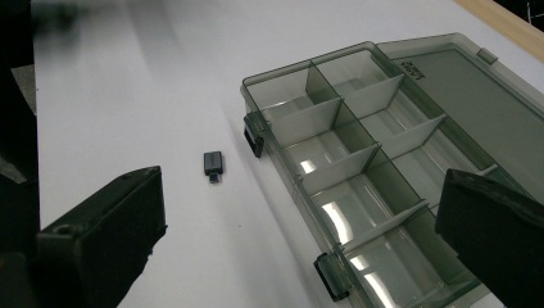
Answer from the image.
(1) As seen in the photo, which lies farther from the camera: the surface at x=155, y=257 or the adapter seen at x=213, y=164?
[A] the surface at x=155, y=257
[B] the adapter seen at x=213, y=164
Solution: B
(2) distance camera the surface at x=116, y=131
[A] 35.4 in
[B] 18.7 in
[C] 9.8 in
[D] 5.2 in
Solution: C
(3) distance camera the dark latch seen at x=254, y=134
[A] 8.4 in
[B] 2.3 in
[C] 1.2 in
[D] 4.4 in
Solution: A
(4) What's the spatial distance between the surface at x=407, y=105 and the adapter seen at x=213, y=164?
[A] 15.1 in
[B] 7.1 in
[C] 4.8 in
[D] 10.3 in
Solution: B
(5) Estimate the distance between the camera and the surface at x=105, y=162.
[A] 5.8 in
[B] 9.2 in
Solution: B
(6) How far into the scene is the surface at x=246, y=182, counting from the camera?
[A] 8.8 in
[B] 4.5 in
Solution: A
